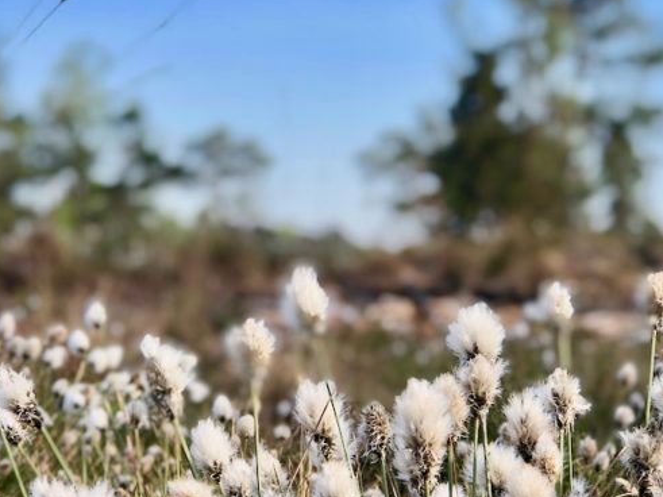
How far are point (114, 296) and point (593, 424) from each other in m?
8.48

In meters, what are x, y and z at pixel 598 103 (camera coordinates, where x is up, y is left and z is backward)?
(3.39, -6.22, -33.29)

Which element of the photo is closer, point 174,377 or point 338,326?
point 174,377

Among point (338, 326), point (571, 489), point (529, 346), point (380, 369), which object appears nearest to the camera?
point (571, 489)

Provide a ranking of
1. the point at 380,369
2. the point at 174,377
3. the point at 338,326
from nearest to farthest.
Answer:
the point at 174,377, the point at 380,369, the point at 338,326

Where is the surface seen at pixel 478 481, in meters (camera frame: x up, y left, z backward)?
(-0.45, -0.28, -2.74)

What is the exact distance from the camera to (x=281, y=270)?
59.1 feet

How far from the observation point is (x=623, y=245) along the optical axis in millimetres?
20877

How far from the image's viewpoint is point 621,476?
12.0ft

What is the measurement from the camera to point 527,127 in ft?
98.8

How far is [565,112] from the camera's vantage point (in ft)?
103

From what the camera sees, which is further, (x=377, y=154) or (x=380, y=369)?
(x=377, y=154)

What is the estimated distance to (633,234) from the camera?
75.7 feet

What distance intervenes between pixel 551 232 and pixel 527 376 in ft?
45.9

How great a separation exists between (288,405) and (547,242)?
13880 mm

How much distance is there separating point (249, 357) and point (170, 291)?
1288cm

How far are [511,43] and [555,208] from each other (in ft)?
13.2

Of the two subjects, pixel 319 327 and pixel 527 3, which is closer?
pixel 319 327

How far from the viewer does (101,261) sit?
1658 cm

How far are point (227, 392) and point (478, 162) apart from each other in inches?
833

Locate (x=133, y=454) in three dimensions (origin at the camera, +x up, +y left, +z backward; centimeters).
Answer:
(-58, 56, -394)

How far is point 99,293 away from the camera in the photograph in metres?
13.3

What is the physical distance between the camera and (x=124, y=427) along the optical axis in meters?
4.45
